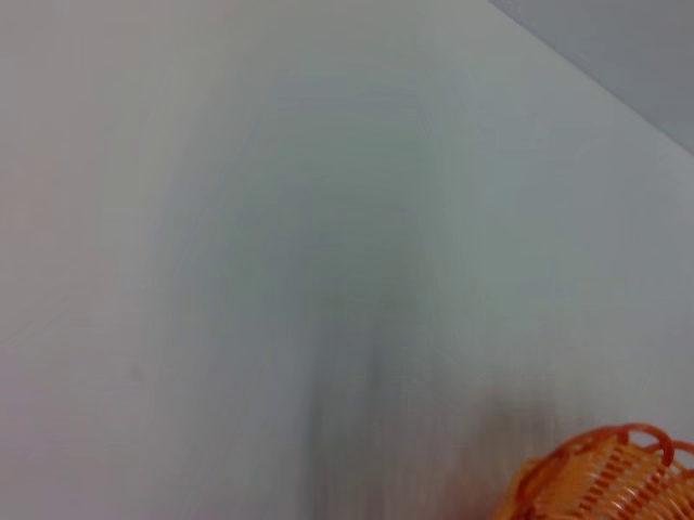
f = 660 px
Q: Okay, the spot at (207,382) versus the spot at (553,310): which one's closer to the camera? Answer in a sentence.
A: From the camera's viewpoint, the closer of the spot at (207,382) and the spot at (553,310) is the spot at (207,382).
Q: In this picture, how far from the camera is the spot at (444,226) (mm)? Answer in a sentence.
A: Relative to the camera, the spot at (444,226) sits at a depth of 272 millimetres.
Q: From the camera, how far is the spot at (58,333) (mm)? Tell me briefly.
A: The spot at (58,333) is at a depth of 164 millimetres.
Q: How far is the spot at (598,194) from me, looking through this camera (mm)? Answer in a sentence.
A: The camera is separated from the spot at (598,194) by 364 millimetres.
Q: How far off is the spot at (553,310) from the spot at (598,194) (mm)? Answer in a sentence.
A: Measured in 3D, the distance from the spot at (598,194) to the spot at (553,310) is 94 millimetres.
Q: Tell me the distance between the spot at (532,277) and the spot at (58,333). Give it in mm. Answer in a sentence.
A: The straight-line distance between the spot at (532,277) and the spot at (58,333) is 209 millimetres.
